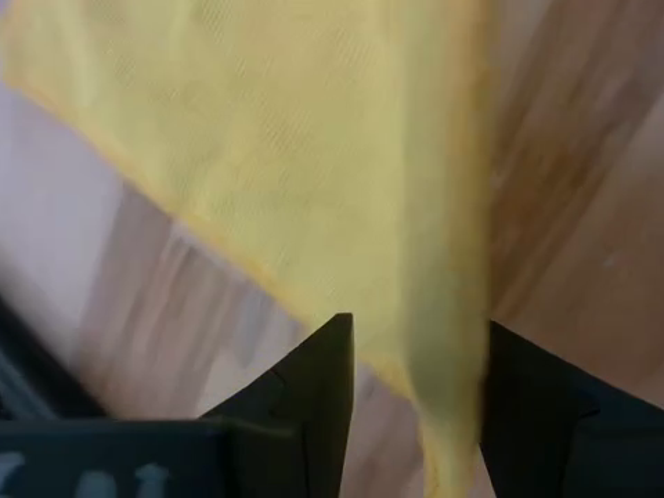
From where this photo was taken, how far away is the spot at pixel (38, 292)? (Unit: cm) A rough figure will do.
Estimated at 25 centimetres.
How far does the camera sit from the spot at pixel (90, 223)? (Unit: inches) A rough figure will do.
About 9 inches.
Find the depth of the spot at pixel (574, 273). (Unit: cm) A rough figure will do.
I'd estimate 11 centimetres.
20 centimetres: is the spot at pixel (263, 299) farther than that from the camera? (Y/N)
N
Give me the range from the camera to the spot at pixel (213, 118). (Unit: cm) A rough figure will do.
Estimated at 17 centimetres.
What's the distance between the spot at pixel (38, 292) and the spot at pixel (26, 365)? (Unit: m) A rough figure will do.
The distance is about 0.04 metres.
